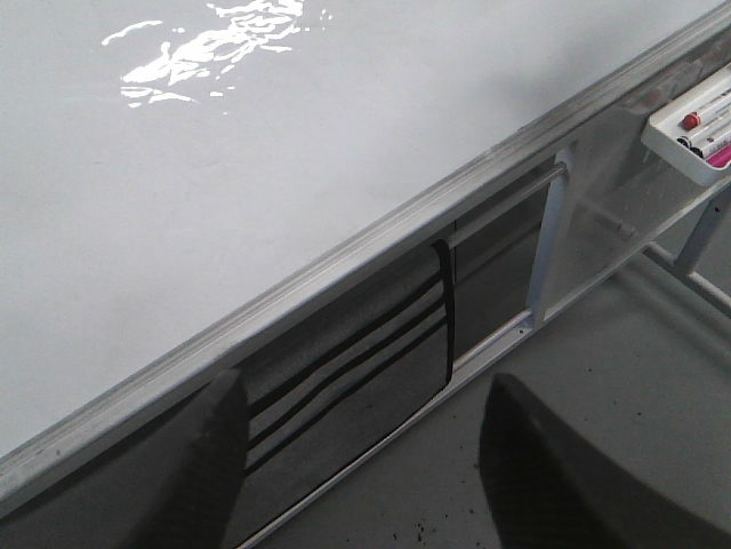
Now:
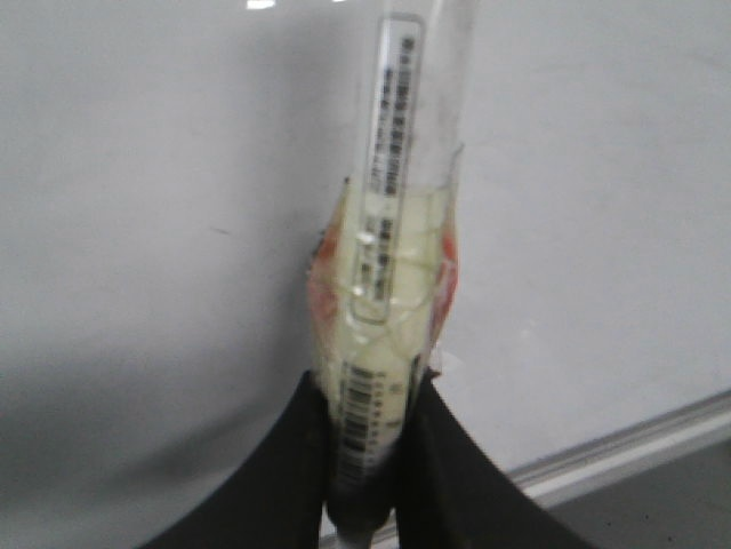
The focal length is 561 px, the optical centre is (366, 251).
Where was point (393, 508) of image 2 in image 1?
on the gripper
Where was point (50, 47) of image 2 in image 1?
[3, 99]
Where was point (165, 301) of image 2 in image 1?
[87, 203]
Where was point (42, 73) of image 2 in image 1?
[2, 111]
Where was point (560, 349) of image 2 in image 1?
[313, 189]
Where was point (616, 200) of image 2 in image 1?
[303, 102]
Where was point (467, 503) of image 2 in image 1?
on the gripper
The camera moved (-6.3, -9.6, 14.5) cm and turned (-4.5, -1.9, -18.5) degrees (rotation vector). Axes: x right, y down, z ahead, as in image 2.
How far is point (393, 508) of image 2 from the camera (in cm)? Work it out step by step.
In image 1: it moves with the camera, so can't triangulate
Depth by eye ≈ 10.1 cm
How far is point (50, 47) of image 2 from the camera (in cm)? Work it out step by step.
In image 1: (3, 99)
Lens distortion: small
Without the rotation = (3, 99) rotated by (4.5, 1.9, 18.5) degrees = (92, -52)
Shift in y = -52 - 47 = -99 px
Pixels from centre = -52 - 251 = -303 px
Depth = (focal length · move down - pixels from centre · move ahead) / shift = (561 · (-9.6) - (-303) · 14.5) / (-99) = (-5385.6 - (-4393.5)) / (-99) = -992.1 / (-99) = 10.0 cm
